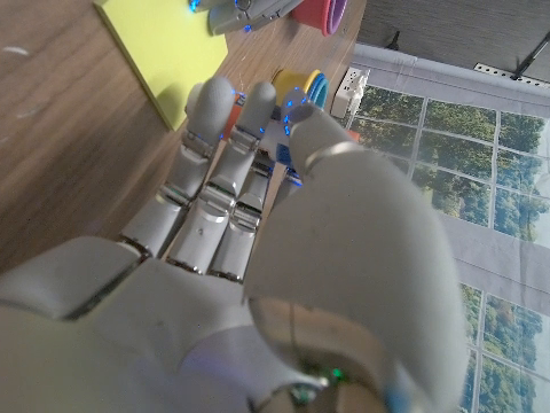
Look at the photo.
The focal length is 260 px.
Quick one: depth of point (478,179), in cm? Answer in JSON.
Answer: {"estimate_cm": 73.2}
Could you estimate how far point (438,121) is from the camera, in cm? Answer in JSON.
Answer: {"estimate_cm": 83.7}
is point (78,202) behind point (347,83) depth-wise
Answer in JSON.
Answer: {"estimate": false}
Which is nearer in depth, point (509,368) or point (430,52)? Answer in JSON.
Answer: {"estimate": "point (509,368)"}
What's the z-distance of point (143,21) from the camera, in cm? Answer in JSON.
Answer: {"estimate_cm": 13.4}
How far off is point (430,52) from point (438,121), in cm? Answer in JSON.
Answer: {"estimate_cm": 143.3}
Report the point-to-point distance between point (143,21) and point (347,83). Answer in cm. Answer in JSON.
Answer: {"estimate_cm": 81.6}
